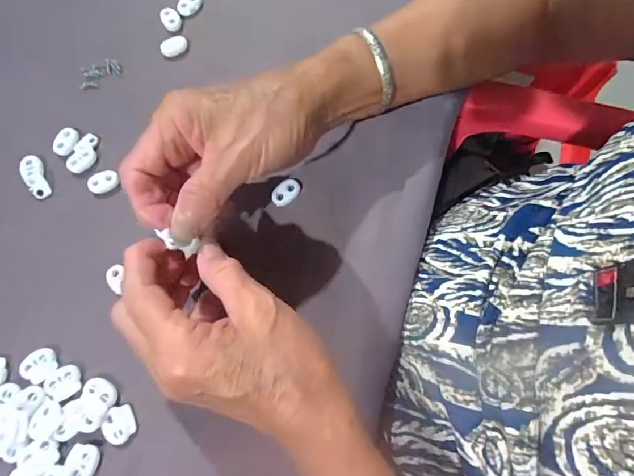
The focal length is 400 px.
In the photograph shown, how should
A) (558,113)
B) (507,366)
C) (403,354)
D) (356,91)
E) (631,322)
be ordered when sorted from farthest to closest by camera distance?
(558,113)
(403,354)
(356,91)
(507,366)
(631,322)

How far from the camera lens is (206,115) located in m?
0.216

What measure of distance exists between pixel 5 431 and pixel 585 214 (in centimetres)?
36.2

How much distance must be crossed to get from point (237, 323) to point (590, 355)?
163mm

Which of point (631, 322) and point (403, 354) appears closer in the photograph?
point (631, 322)

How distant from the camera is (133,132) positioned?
636mm

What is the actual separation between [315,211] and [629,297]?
191 millimetres

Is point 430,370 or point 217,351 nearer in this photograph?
point 217,351

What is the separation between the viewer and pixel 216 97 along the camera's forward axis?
0.220 metres

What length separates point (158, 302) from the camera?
0.196m

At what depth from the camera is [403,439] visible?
0.288 meters

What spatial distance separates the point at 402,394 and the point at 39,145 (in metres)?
0.634

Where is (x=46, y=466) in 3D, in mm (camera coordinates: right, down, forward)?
(-165, 140, 246)

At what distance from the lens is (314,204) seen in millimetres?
301

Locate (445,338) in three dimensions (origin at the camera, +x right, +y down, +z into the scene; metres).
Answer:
(0.085, 0.066, 0.266)

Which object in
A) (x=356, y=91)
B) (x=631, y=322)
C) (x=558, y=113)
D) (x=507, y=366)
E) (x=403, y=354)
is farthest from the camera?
(x=558, y=113)

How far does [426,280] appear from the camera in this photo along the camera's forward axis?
292 millimetres

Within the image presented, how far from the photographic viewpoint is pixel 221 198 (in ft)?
0.725

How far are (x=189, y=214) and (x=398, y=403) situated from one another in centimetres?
19.8

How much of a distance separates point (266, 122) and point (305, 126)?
0.091 feet

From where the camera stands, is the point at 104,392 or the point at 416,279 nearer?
the point at 104,392

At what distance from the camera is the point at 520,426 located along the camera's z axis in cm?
22.3

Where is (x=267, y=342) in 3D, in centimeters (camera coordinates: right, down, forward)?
(-2.4, 5.0, 19.2)
